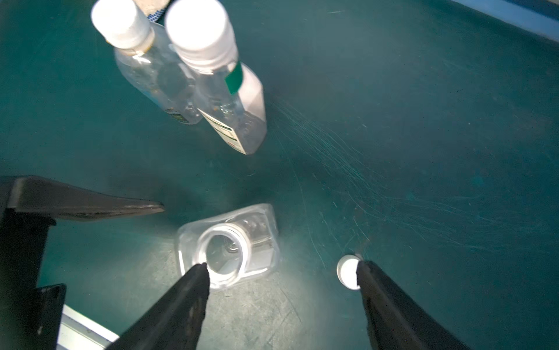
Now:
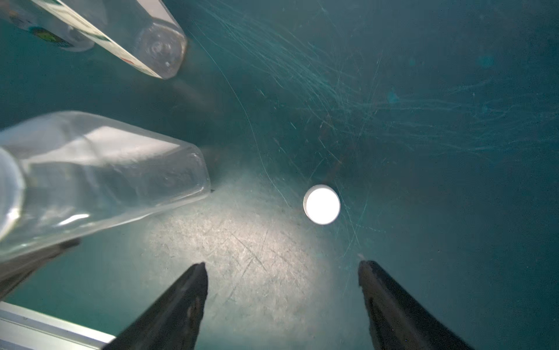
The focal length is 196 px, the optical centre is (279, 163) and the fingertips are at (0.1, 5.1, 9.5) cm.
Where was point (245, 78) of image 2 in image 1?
[303, 163]
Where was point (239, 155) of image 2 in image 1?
[292, 220]
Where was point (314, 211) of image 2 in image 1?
[345, 277]
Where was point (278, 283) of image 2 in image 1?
[310, 336]
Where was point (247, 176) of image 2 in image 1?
[296, 238]
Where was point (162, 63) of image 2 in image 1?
[250, 146]
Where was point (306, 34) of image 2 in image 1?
[350, 140]
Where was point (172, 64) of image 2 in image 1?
[254, 145]
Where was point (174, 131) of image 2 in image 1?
[246, 193]
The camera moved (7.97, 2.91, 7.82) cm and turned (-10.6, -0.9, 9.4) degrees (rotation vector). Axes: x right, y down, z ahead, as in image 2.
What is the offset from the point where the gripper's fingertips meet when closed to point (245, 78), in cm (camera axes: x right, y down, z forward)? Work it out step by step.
Match in image 1: (303, 163)
Lens distortion: small
Corrected for the turn = (303, 163) rotated by (10.6, 0.9, -9.4) degrees = (303, 122)
Shift in x = 303 - 245 = 58 px
Pixels from centre = 303 - 279 = 24 px
Depth = (focal length * move right - pixels from centre * move ahead) / shift = (196 * 7.97 - 24 * 7.82) / 58 = (1562.12 - 187.68) / 58 = 1374.44 / 58 = 23.7 cm
Right of the camera ≈ -4.1 cm
Down from the camera ≈ -9.5 cm
Offset = (right, down, depth) - fingertips = (-4.1, -9.5, 23.7) - (0.1, 5.1, 9.5) = (-4.2, -14.6, 14.2) cm
Is that point where the fingertips would close? no
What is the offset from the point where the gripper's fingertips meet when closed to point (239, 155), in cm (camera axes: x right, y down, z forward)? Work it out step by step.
Match in image 1: (292, 220)
Lens distortion: small
Corrected for the turn = (292, 220) rotated by (10.6, 0.9, -9.4) degrees = (301, 179)
Shift in x = 301 - 239 = 62 px
Pixels from centre = 301 - 279 = 22 px
Depth = (focal length * move right - pixels from centre * move ahead) / shift = (196 * 7.97 - 22 * 7.82) / 62 = (1562.12 - 172.04) / 62 = 1390.08 / 62 = 22.4 cm
Right of the camera = (x - centre x) * depth / focal length = (239 - 279) * 22.4 / 196 = -4.6 cm
Down from the camera = (y - centre y) * depth / focal length = (155 - 163) * 22.4 / 196 = -0.9 cm
Offset = (right, down, depth) - fingertips = (-4.6, -0.9, 22.4) - (0.1, 5.1, 9.5) = (-4.7, -6.0, 12.9) cm
Is that point where the fingertips would close? no
